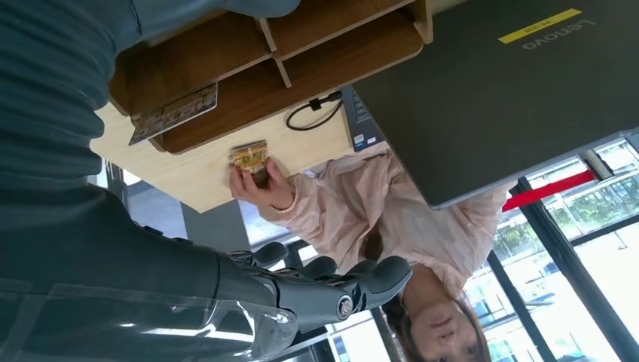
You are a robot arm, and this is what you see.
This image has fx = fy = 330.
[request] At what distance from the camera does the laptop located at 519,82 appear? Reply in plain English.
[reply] Roughly 26.2 centimeters.
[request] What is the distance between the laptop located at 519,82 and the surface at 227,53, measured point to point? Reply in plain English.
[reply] That's roughly 22.9 centimeters.
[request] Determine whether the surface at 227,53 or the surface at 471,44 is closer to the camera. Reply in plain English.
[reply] I'd say the surface at 227,53.
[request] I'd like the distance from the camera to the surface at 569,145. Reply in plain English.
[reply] 21.1 centimeters, roughly.
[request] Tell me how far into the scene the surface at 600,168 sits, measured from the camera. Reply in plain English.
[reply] Approximately 132.1 centimeters.
